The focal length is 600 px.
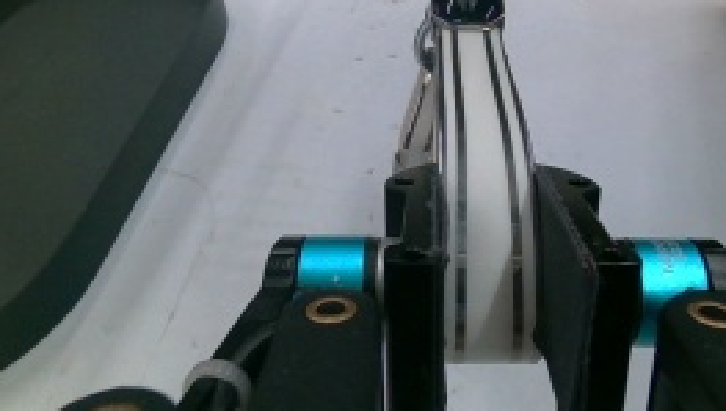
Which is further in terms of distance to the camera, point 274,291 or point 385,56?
point 385,56

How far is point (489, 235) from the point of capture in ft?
0.271

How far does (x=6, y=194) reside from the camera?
0.298m

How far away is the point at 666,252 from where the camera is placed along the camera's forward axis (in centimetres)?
7.1

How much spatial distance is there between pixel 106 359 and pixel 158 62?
0.171m

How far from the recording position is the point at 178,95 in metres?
0.313

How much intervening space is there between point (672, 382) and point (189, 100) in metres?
0.299

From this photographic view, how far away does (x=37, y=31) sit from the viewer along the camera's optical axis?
0.367m

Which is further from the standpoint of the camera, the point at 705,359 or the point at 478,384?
the point at 478,384

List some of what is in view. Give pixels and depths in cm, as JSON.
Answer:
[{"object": "white key strap", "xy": [484, 133], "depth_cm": 9.2}]

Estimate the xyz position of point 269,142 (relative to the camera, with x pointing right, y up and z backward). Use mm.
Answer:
(-47, 33, -311)

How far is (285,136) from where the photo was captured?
0.313 metres

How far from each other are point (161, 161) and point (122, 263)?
57 millimetres

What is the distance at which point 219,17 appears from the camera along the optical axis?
347 mm

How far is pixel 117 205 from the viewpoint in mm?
278

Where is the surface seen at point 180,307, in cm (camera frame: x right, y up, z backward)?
(-7.5, -4.2, -26.1)

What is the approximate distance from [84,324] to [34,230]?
5.6 cm
